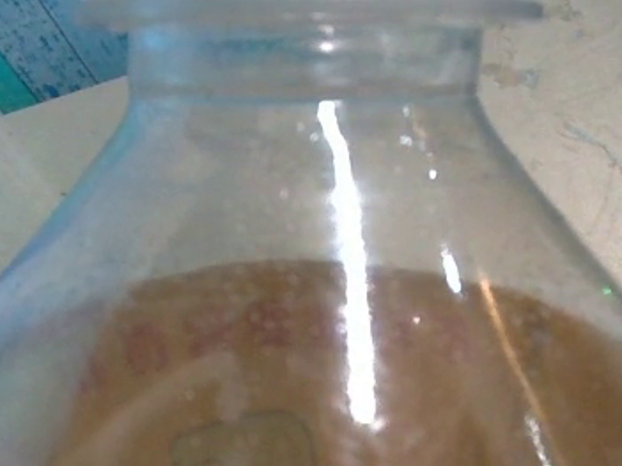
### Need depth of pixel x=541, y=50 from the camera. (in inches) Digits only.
18.1

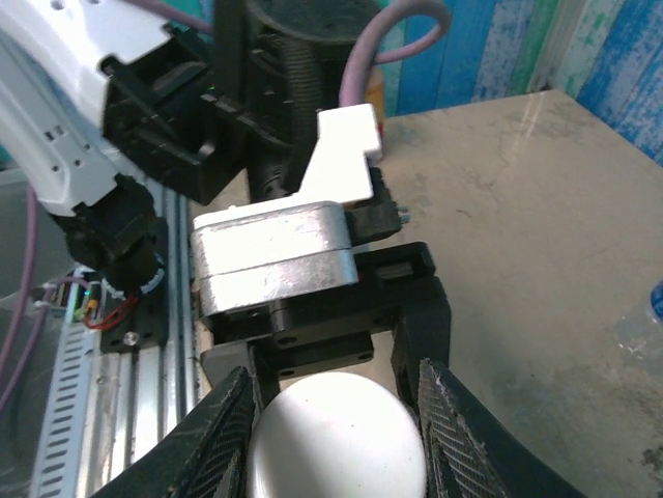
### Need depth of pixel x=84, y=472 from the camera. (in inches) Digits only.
14.3

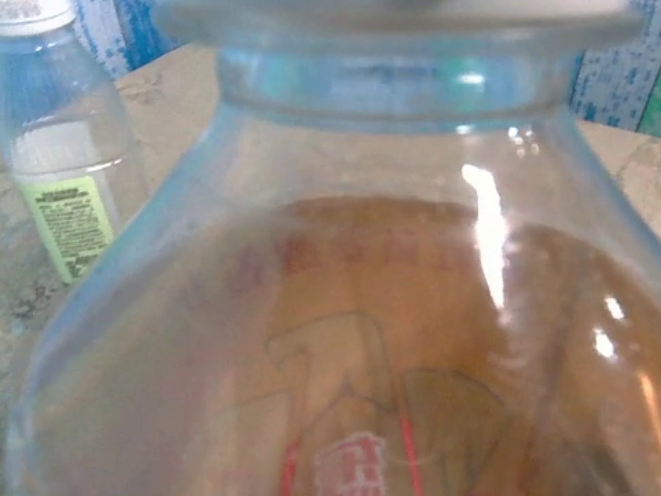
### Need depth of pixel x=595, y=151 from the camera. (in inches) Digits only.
19.9

